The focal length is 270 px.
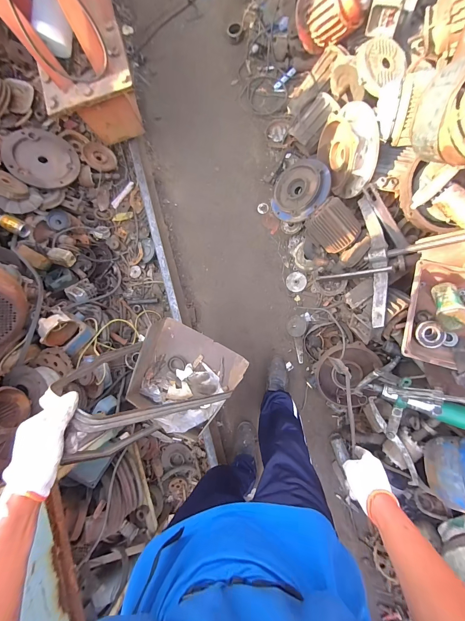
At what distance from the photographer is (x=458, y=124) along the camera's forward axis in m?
0.666

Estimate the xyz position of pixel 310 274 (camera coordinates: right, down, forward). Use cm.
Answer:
(36.3, -16.8, 123.7)

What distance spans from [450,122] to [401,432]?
95.8cm

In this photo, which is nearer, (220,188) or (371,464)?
(371,464)

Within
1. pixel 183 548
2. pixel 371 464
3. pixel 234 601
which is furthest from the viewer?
pixel 371 464

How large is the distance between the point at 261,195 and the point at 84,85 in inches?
32.15

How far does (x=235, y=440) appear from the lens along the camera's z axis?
3.962ft

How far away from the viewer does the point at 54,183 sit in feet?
3.929

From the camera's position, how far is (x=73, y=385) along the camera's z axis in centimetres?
111.6

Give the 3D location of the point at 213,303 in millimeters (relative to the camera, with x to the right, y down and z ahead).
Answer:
(-91, -37, 1325)

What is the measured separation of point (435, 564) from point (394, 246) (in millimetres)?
978

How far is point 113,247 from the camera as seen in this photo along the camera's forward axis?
134.8 centimetres

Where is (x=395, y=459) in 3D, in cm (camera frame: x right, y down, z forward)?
(58.8, 53.3, 96.2)

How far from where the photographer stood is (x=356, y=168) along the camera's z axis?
100.6 cm

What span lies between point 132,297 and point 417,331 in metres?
1.192

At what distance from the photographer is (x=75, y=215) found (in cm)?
129.6

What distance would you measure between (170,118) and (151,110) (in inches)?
4.37

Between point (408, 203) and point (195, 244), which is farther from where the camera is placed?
point (195, 244)

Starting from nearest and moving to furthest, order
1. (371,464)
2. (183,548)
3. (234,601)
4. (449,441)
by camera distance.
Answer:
(234,601)
(183,548)
(371,464)
(449,441)

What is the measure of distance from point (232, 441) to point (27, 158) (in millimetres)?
1545

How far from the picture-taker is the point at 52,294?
123.1 cm

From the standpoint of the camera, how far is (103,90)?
0.978 meters

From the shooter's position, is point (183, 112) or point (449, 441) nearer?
point (449, 441)
